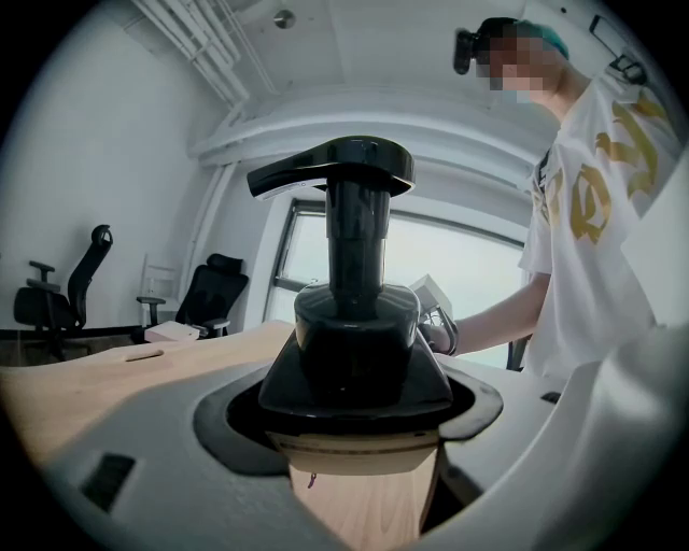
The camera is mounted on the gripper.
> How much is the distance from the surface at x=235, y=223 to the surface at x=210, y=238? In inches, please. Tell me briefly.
Straight-line distance, the surface at x=235, y=223 to the surface at x=210, y=238: 12.9 inches.
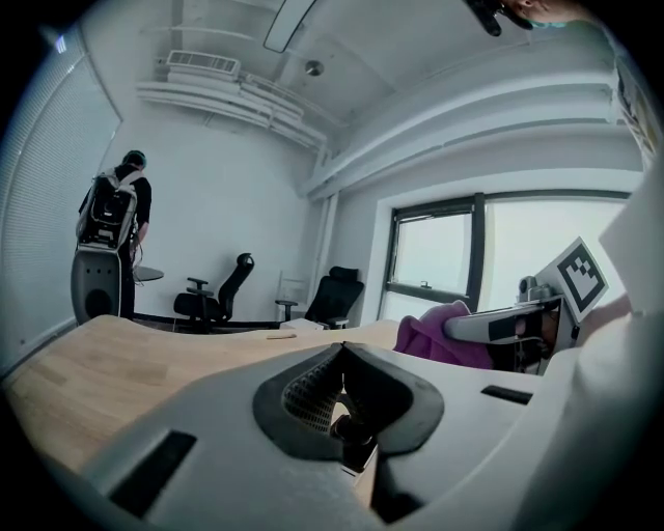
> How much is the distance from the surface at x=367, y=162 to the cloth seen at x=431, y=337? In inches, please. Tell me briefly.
Straight-line distance, the surface at x=367, y=162 to the cloth seen at x=431, y=337: 60.9 inches.
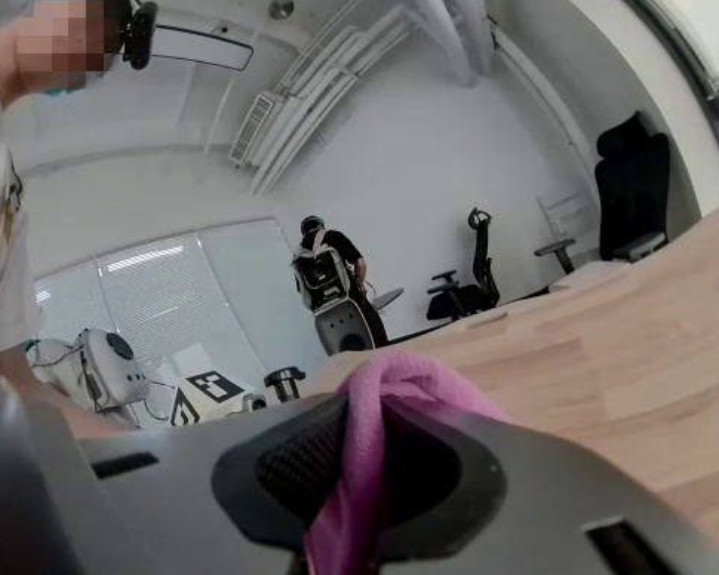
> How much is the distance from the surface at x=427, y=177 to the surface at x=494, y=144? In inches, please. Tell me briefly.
Straight-line distance, the surface at x=427, y=177 to the surface at x=494, y=144: 25.5 inches.
